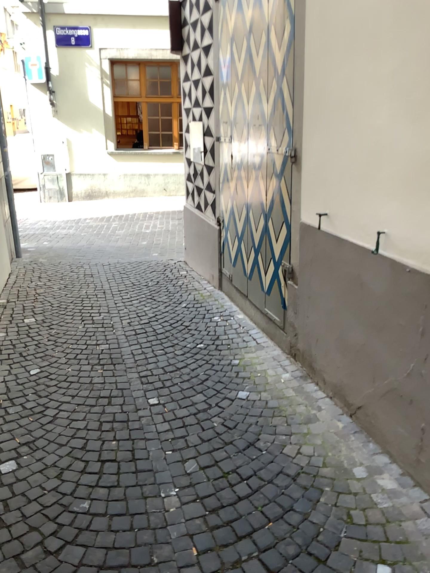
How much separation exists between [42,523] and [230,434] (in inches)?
40.6

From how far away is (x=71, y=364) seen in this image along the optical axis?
3.34 meters

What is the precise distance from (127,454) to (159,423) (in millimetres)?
317

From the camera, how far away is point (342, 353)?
8.68ft

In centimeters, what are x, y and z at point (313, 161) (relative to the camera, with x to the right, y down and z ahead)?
(57, -69, 275)

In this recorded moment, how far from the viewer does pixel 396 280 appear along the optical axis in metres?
2.13

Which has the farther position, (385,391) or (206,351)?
(206,351)

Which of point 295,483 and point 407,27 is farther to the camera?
point 295,483

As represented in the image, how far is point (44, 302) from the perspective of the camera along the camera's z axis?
460 centimetres

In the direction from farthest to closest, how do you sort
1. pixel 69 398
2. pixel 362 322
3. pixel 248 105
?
pixel 248 105, pixel 69 398, pixel 362 322

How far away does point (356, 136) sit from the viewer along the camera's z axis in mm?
2287

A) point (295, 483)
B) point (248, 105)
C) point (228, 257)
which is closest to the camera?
point (295, 483)

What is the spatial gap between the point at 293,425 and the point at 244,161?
211 cm

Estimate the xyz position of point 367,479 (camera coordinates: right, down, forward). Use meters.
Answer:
(0.71, 0.92, 2.19)

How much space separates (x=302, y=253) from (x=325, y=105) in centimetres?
90

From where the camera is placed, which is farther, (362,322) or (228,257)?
(228,257)

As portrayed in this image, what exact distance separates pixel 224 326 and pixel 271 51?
212 centimetres

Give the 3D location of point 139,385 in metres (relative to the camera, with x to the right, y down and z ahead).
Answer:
(-0.49, 0.69, 3.11)

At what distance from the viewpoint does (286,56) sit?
112 inches

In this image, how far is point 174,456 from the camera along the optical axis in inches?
95.0

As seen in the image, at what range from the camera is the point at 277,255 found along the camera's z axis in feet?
11.0

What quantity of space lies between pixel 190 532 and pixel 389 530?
0.80 m

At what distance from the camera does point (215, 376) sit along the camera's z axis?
127 inches
